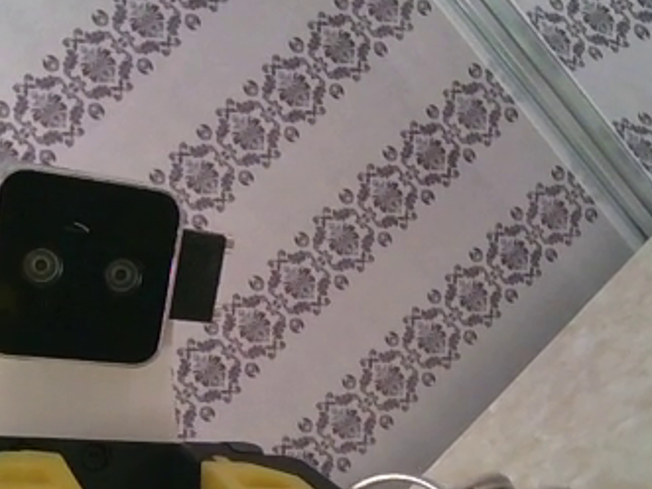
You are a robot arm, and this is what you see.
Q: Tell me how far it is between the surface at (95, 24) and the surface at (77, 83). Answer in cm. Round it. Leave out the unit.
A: 5
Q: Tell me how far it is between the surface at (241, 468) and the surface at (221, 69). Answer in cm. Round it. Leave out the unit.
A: 61
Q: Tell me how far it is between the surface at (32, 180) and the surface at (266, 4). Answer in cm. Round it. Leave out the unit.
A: 61
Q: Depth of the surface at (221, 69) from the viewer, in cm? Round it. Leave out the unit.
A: 73
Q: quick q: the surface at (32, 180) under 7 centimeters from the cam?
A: No.
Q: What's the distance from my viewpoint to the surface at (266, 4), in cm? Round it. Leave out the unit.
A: 74
